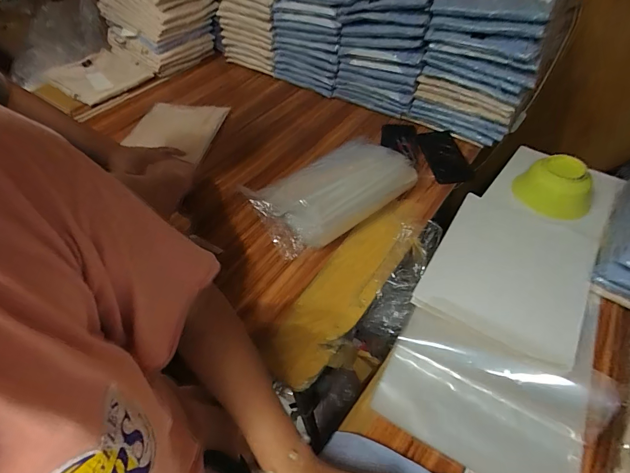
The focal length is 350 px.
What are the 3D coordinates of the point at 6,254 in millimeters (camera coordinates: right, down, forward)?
(-135, 8, 154)

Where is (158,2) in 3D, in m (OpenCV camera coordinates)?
(-0.418, -0.622, 0.940)

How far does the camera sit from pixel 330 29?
0.863 m

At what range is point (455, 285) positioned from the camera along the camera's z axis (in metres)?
0.533

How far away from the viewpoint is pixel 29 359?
157 millimetres

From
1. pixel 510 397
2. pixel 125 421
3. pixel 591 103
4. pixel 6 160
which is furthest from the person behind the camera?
pixel 591 103

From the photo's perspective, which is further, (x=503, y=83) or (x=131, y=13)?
(x=131, y=13)

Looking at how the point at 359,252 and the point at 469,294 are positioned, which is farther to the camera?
the point at 359,252

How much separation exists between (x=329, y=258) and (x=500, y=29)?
52.9 cm

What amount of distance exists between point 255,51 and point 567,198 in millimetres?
901

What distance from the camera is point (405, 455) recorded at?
16.25 inches

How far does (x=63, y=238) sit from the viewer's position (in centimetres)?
17.9

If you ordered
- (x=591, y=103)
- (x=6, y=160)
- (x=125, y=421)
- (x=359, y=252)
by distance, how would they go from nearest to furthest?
(x=6, y=160)
(x=125, y=421)
(x=359, y=252)
(x=591, y=103)

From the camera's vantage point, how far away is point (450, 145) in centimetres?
87.3

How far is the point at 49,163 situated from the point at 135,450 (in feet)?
0.510

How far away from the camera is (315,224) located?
59.3 cm

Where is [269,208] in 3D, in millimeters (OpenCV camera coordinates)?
(-75, -47, 585)

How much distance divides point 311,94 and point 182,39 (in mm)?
464

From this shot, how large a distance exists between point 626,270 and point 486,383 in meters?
0.251

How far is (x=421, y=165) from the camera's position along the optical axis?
0.729 meters

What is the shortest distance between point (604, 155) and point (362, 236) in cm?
84.1

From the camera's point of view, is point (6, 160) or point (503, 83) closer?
point (6, 160)

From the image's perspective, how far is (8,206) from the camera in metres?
0.155
